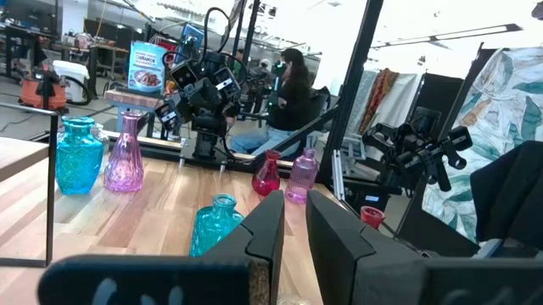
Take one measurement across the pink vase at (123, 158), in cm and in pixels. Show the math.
Physical size ≈ 14.6 cm
Edges: (123, 112), (123, 191)
Apparent size = 191 − 112 = 79 px
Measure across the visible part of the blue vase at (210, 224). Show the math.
Physical size ≈ 7.7 cm
Edges: (191, 242), (236, 202)
Apparent size = √((236 − 191)² + (242 − 202)²) = 60 px
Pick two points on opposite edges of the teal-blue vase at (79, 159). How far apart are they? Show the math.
Physical size ≈ 13.0 cm
Edges: (78, 193), (81, 117)
Apparent size = √((81 − 78)² + (193 − 117)²) = 76 px
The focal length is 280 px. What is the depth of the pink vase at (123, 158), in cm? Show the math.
Depth = focal length × physical size / apparent size = 280 × 14.6 / 79 = 51.7 cm
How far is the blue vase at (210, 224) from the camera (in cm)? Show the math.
Depth = focal length × physical size / apparent size = 280 × 7.7 / 60 = 35.9 cm
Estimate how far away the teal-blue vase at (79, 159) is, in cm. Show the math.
Depth = focal length × physical size / apparent size = 280 × 13.0 / 76 = 47.9 cm
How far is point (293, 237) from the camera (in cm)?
50.2
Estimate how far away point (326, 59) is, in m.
4.32
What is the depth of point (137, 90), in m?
1.80
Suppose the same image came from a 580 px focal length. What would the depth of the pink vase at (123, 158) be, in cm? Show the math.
Depth = focal length × physical size / apparent size = 580 × 14.6 / 79 = 107.2 cm
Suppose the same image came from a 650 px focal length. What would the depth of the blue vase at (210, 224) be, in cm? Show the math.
Depth = focal length × physical size / apparent size = 650 × 7.7 / 60 = 83.4 cm
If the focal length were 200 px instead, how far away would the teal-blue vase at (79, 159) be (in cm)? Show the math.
Depth = focal length × physical size / apparent size = 200 × 13.0 / 76 = 34.2 cm
